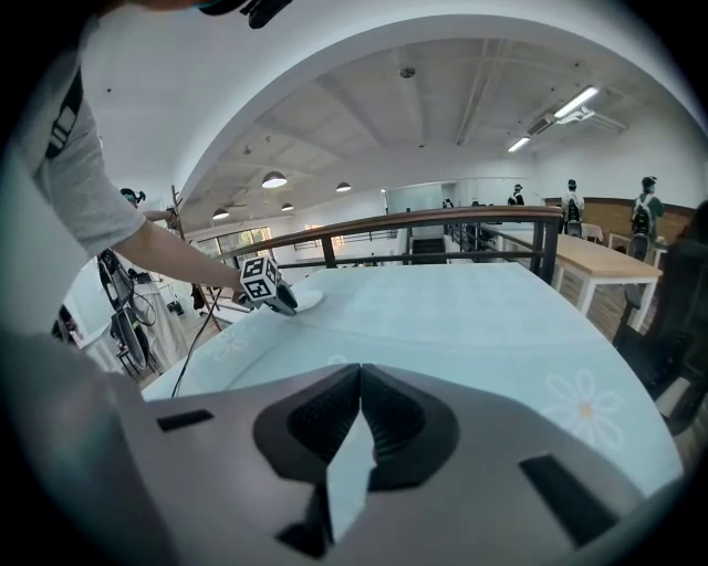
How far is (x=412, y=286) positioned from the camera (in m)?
0.54

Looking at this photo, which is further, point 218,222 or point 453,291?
point 218,222

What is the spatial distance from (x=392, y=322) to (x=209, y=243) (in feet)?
22.24

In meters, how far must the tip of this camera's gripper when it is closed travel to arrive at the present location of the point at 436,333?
0.27

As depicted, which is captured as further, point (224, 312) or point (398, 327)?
point (224, 312)

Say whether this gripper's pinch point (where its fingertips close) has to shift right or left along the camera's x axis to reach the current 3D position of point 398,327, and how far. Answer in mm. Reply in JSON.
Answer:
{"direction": "right", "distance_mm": 90}

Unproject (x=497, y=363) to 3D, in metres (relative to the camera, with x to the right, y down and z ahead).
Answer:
(0.223, 0.133, 0.212)

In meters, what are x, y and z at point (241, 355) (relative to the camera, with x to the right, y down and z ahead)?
(-0.284, 0.175, 0.329)

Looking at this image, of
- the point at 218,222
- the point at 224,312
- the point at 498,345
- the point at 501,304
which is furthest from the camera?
the point at 218,222

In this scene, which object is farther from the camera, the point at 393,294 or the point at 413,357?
the point at 393,294

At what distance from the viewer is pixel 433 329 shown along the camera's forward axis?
328 millimetres

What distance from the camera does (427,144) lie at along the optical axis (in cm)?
448.1

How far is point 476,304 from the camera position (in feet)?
1.23

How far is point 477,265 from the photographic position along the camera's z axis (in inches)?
24.10

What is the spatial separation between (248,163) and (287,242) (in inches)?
173.25

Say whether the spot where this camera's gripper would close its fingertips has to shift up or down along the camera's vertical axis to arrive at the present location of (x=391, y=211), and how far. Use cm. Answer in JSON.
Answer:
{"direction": "up", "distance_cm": 268.6}

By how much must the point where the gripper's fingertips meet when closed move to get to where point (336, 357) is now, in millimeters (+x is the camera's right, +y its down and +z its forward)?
(-39, 91, 193)

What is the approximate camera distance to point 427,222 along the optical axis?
75.2cm

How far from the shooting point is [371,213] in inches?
236.63

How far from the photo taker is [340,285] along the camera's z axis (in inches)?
25.53

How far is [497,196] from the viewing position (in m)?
4.57

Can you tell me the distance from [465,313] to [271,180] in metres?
3.71

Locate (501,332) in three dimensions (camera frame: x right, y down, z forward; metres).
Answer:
(0.281, 0.101, 0.269)

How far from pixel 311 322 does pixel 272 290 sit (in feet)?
0.44

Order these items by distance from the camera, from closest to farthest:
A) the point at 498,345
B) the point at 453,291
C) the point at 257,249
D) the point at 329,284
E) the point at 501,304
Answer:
the point at 498,345
the point at 501,304
the point at 453,291
the point at 329,284
the point at 257,249

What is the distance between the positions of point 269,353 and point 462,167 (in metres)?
6.92

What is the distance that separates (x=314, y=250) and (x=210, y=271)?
628.1 cm
